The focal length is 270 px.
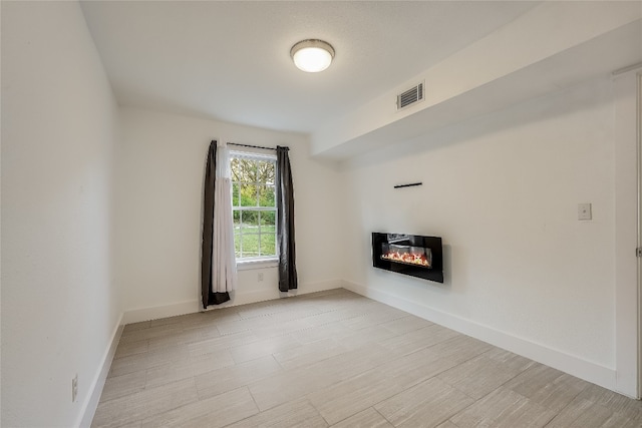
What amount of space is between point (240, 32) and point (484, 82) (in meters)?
1.89

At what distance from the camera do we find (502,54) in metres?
2.00

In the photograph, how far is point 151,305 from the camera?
347 centimetres

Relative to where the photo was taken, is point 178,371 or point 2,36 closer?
point 2,36

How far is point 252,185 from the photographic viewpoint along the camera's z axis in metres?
4.30

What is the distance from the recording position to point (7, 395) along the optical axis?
0.90m

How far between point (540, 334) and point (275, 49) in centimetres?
327

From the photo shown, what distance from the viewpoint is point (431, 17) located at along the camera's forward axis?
1.92 m

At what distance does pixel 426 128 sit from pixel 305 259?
8.86 feet

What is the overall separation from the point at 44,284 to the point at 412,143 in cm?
352

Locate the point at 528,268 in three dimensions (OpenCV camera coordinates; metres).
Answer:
(1.83, 0.48, 2.43)

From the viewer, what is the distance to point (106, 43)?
84.5 inches

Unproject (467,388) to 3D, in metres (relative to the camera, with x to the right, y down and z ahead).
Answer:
(1.06, 1.26, 1.99)

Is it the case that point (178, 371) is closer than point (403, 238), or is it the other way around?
point (178, 371)

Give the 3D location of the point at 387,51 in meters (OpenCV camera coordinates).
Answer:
(0.56, -1.36, 2.29)

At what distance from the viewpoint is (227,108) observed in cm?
341

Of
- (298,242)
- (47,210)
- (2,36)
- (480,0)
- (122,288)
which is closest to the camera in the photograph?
(2,36)

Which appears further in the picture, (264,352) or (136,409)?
(264,352)

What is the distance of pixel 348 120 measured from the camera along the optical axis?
3.56 metres

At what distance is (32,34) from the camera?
1121 millimetres

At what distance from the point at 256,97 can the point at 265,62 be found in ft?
2.39

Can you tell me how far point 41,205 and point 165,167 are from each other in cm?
259

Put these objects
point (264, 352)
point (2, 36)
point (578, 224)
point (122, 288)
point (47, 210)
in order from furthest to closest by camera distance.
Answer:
1. point (122, 288)
2. point (264, 352)
3. point (578, 224)
4. point (47, 210)
5. point (2, 36)
